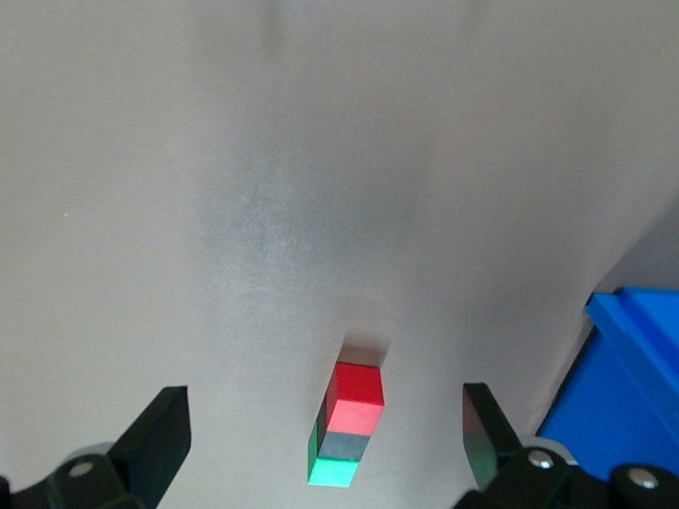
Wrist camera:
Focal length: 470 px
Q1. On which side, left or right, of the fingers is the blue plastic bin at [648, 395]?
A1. Right.

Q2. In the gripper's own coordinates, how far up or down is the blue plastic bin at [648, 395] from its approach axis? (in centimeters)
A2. 5.9 cm down.

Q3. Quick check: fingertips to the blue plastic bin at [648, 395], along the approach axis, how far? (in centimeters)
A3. ~10.9 cm.

